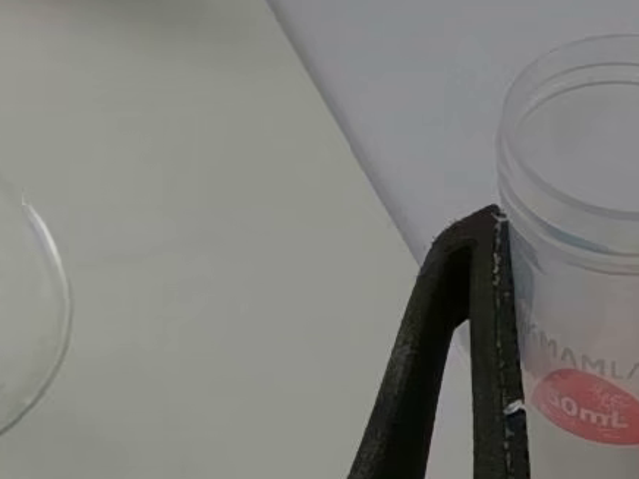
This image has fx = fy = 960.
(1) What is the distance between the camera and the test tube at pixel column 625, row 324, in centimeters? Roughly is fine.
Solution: About 11cm.
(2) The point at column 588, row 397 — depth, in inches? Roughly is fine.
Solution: About 5in.
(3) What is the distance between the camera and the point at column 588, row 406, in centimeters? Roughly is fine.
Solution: About 12cm.
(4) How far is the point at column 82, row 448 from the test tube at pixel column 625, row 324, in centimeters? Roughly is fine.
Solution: About 23cm.
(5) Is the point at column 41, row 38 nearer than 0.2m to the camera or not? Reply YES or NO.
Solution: NO.
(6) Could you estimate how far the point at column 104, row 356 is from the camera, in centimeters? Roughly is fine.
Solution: About 33cm.
